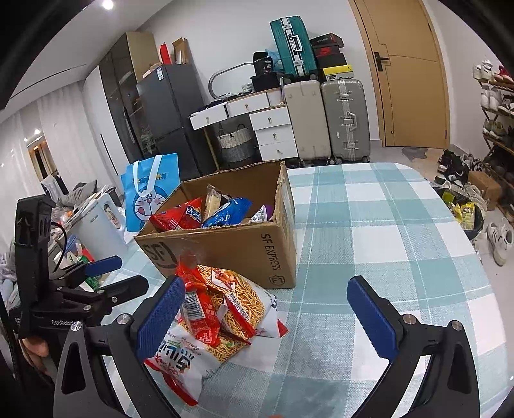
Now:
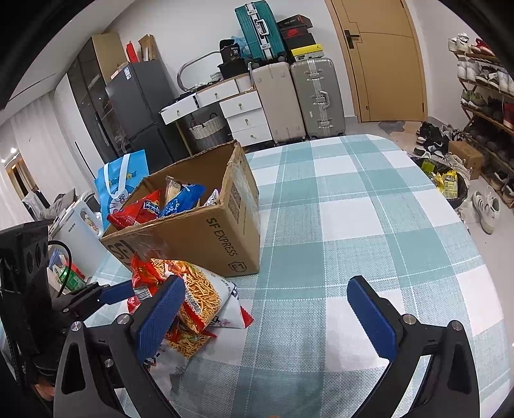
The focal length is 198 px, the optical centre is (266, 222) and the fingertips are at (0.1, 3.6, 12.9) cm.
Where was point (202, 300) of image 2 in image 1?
[250, 309]
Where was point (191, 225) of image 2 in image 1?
[243, 238]
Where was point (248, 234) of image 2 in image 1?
[291, 251]
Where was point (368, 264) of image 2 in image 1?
[394, 287]
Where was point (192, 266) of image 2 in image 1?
[239, 276]
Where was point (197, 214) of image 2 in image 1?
[253, 229]
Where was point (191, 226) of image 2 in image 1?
[243, 239]
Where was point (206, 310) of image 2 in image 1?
[254, 318]
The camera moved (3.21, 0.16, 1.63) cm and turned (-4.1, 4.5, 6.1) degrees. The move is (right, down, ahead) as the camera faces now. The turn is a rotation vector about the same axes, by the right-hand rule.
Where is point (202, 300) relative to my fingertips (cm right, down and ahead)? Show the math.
Same point in image 1: (250, 309)
Lens distortion: too large to triangulate
Depth by eye ≈ 14.2 cm
Right of the camera ≈ -5.1 cm
Down from the camera ≈ 6.2 cm
From the fingertips = (right, down, depth) − fingertips = (-5.1, 6.2, 14.2) − (0.1, 3.6, 12.9) = (-5.2, 2.6, 1.3) cm
If I closed now, would that point be between the fingertips? no
